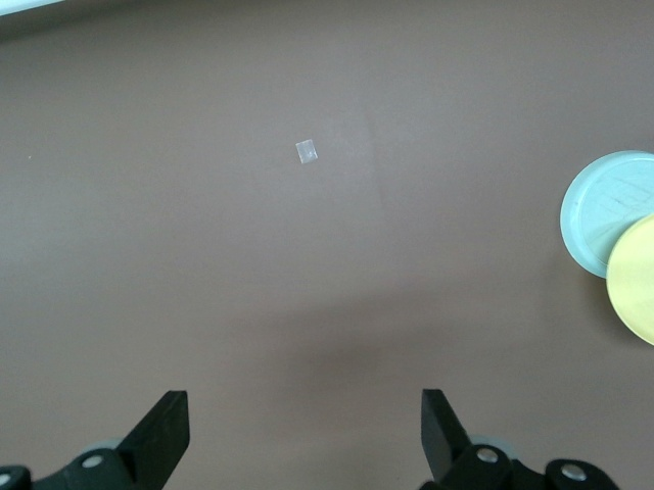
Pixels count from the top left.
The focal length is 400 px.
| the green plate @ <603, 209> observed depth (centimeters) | 54 |
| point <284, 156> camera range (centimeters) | 57 |
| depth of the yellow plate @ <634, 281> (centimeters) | 54 |
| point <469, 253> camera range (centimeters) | 57 |
